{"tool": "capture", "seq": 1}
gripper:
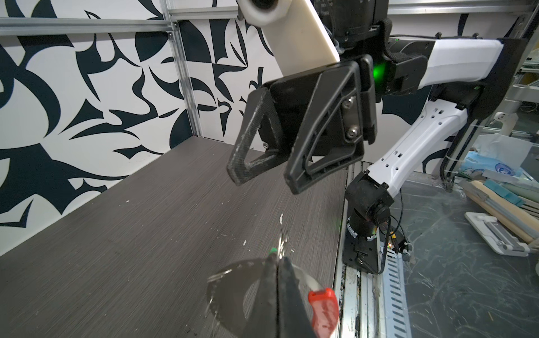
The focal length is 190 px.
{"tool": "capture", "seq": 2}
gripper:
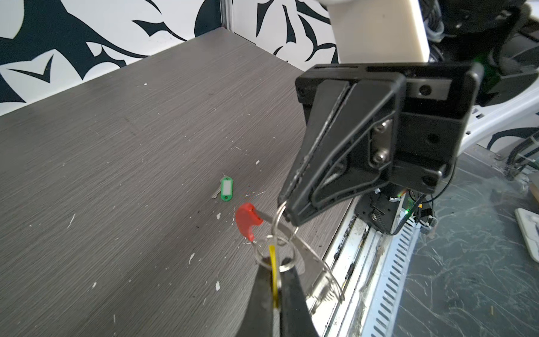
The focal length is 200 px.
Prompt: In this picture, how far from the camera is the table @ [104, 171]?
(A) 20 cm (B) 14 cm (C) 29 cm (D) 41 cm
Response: (D)

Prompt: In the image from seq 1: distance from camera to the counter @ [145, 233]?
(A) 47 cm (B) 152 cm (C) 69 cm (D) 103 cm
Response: (A)

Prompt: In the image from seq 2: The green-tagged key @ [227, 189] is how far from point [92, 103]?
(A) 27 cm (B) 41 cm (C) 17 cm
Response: (B)

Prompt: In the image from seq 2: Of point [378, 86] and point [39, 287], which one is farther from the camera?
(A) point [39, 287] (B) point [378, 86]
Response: (A)

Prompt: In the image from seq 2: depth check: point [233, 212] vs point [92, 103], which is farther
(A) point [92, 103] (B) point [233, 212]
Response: (A)

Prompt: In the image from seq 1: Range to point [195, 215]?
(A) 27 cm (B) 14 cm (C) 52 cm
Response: (C)

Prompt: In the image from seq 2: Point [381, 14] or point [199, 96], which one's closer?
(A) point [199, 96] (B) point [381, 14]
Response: (B)

